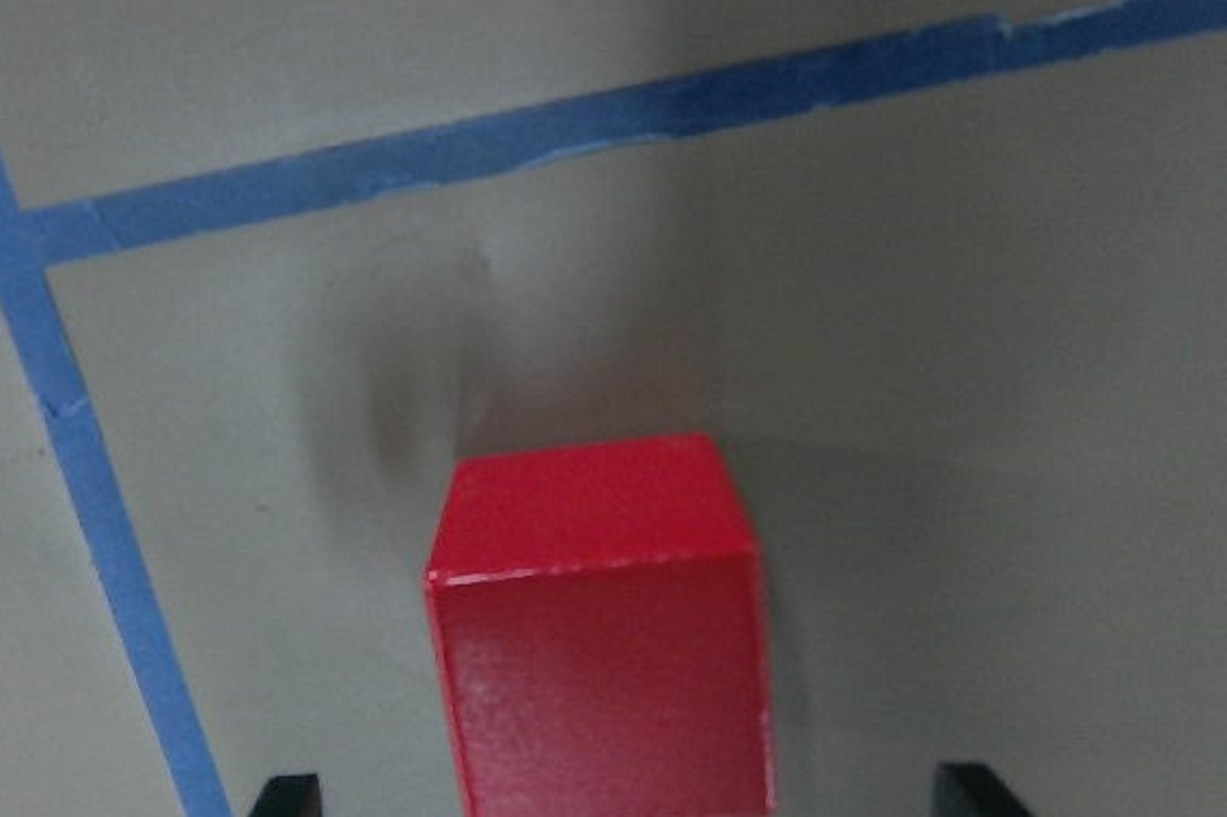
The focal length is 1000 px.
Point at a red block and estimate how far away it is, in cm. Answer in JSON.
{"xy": [591, 570], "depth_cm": 14.5}
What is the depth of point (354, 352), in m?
0.18
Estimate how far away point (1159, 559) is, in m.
0.20
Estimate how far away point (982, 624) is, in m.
0.20
